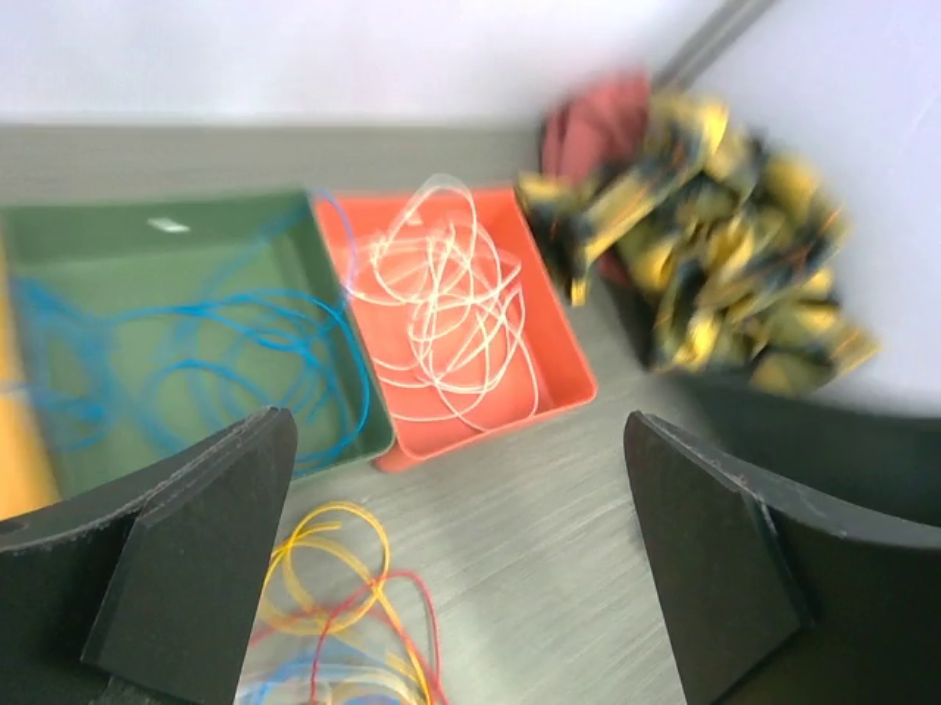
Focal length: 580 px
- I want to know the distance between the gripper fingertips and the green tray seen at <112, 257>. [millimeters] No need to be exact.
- 351 mm
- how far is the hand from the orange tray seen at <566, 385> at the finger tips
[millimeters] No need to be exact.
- 359 mm
